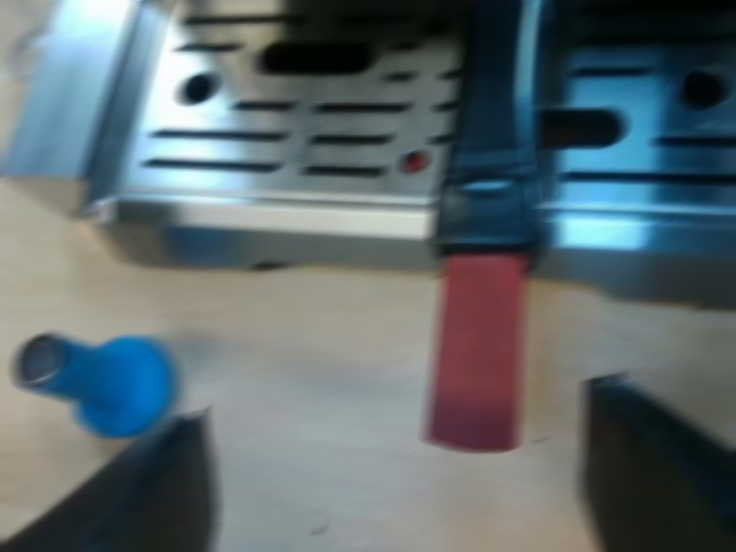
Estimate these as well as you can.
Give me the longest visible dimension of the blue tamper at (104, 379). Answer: approximately 7.5 centimeters
